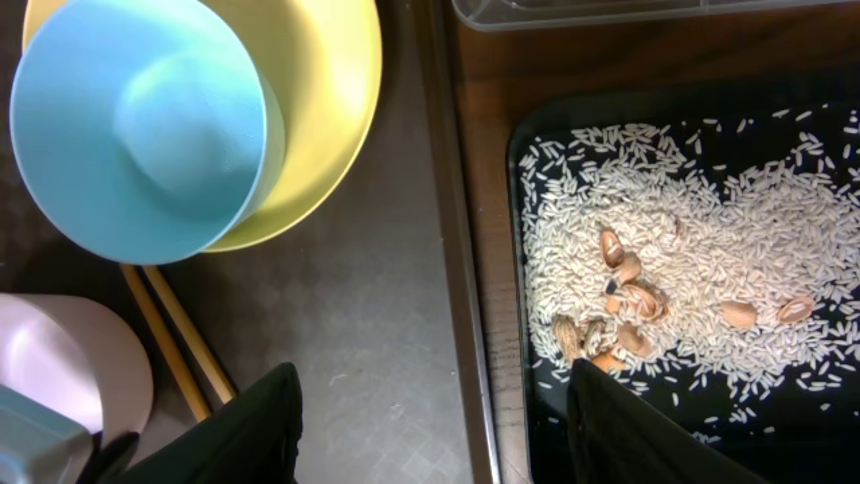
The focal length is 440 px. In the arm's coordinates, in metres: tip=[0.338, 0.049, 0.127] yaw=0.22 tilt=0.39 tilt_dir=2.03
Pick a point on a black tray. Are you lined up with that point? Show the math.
Black tray: pixel (801, 455)
Spot straight below the gripper: (451, 293)
Error right in the image ≈ 0.175 m
Error up in the image ≈ -0.076 m
Image right, in the arm's axes = (cos(yaw), sin(yaw)) = (cos(0.22), sin(0.22)) = (0.976, 0.218)
Image up, in the arm's axes = (-sin(yaw), cos(yaw)) = (-0.218, 0.976)
Move = error right × image right + error up × image up = 0.175 × (0.976, 0.218) + (-0.076) × (-0.218, 0.976) = (0.187, -0.036) m
Goal = tip + move = (0.338, 0.049) + (0.187, -0.036) = (0.525, 0.013) m
Distance to move = √(0.187² + (-0.036)²) = 0.190 m
Lined up (within 0.02 m)? 0.190 ≥ 0.02, so no
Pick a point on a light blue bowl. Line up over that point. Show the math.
Light blue bowl: pixel (144, 113)
Spot straight below the gripper: (451, 293)
Error right in the image ≈ -0.166 m
Error up in the image ≈ 0.096 m
Image right, in the arm's axes = (cos(yaw), sin(yaw)) = (cos(0.22), sin(0.22)) = (0.976, 0.218)
Image up, in the arm's axes = (-sin(yaw), cos(yaw)) = (-0.218, 0.976)
Move = error right × image right + error up × image up = -0.166 × (0.976, 0.218) + 0.096 × (-0.218, 0.976) = (-0.183, 0.058) m
Goal = tip + move = (0.338, 0.049) + (-0.183, 0.058) = (0.155, 0.107) m
Distance to move = √((-0.183)² + 0.058²) = 0.192 m
Lined up already (within 0.02 m)? 0.192 ≥ 0.02, so no
